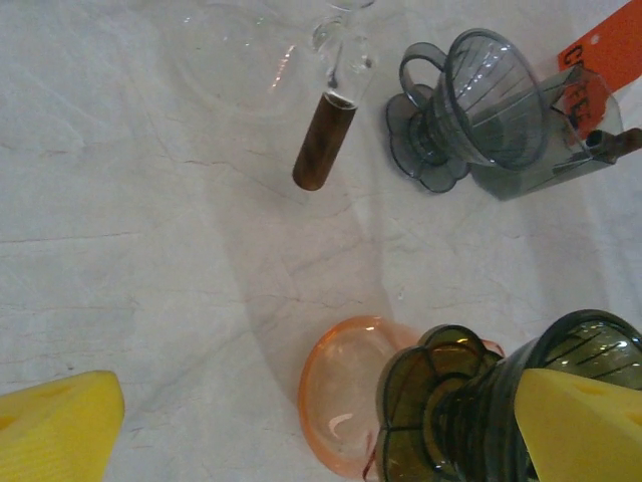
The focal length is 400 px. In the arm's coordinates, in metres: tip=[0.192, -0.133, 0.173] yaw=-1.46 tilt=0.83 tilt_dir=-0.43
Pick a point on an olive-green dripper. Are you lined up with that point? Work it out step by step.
Olive-green dripper: at (482, 402)
Going straight down, the gripper lands at: (182, 359)
Gap right in the image ≈ 0.077 m
Gap up in the image ≈ -0.012 m
Image right, in the arm's axes = (cos(yaw), sin(yaw)) = (cos(-1.46), sin(-1.46)) = (0.111, -0.994)
Image up, in the arm's axes = (-sin(yaw), cos(yaw)) = (0.994, 0.111)
Move = gap right × image right + gap up × image up = 0.077 × (0.111, -0.994) + (-0.012) × (0.994, 0.111) = (-0.003, -0.078) m
Goal = tip + move = (0.192, -0.133) + (-0.003, -0.078) = (0.189, -0.211) m
Length of the move = √((-0.003)² + (-0.078)²) = 0.078 m
Lined up (within 0.02 m)? 0.078 ≥ 0.02, so no
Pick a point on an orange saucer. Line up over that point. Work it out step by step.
Orange saucer: at (346, 402)
Going straight down, the gripper lands at: (182, 359)
Gap right in the image ≈ 0.110 m
Gap up in the image ≈ -0.032 m
Image right, in the arm's axes = (cos(yaw), sin(yaw)) = (cos(-1.46), sin(-1.46)) = (0.111, -0.994)
Image up, in the arm's axes = (-sin(yaw), cos(yaw)) = (0.994, 0.111)
Move = gap right × image right + gap up × image up = 0.110 × (0.111, -0.994) + (-0.032) × (0.994, 0.111) = (-0.020, -0.113) m
Goal = tip + move = (0.192, -0.133) + (-0.020, -0.113) = (0.172, -0.246) m
Length of the move = √((-0.020)² + (-0.113)²) = 0.115 m
Lined up already (within 0.02 m)? 0.115 ≥ 0.02, so no
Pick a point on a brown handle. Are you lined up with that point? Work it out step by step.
Brown handle: at (323, 141)
Going straight down, the gripper lands at: (182, 359)
Gap right in the image ≈ 0.054 m
Gap up in the image ≈ 0.118 m
Image right, in the arm's axes = (cos(yaw), sin(yaw)) = (cos(-1.46), sin(-1.46)) = (0.111, -0.994)
Image up, in the arm's axes = (-sin(yaw), cos(yaw)) = (0.994, 0.111)
Move = gap right × image right + gap up × image up = 0.054 × (0.111, -0.994) + 0.118 × (0.994, 0.111) = (0.123, -0.041) m
Goal = tip + move = (0.192, -0.133) + (0.123, -0.041) = (0.315, -0.174) m
Length of the move = √(0.123² + (-0.041)²) = 0.130 m
Lined up (within 0.02 m)? 0.130 ≥ 0.02, so no
